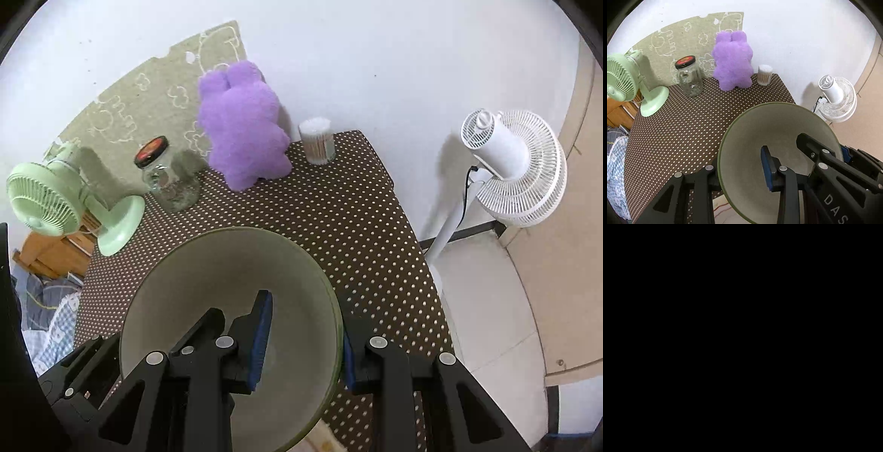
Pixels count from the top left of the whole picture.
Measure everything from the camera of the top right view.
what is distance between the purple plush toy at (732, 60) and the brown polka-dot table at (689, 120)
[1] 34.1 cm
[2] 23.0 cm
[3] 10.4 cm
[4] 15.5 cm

2

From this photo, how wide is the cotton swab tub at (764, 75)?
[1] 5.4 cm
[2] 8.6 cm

1

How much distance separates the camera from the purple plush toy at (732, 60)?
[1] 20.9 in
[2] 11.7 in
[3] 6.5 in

2

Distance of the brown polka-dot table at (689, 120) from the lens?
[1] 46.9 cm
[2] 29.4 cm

2

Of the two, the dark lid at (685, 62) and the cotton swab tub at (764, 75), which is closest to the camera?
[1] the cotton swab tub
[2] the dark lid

2

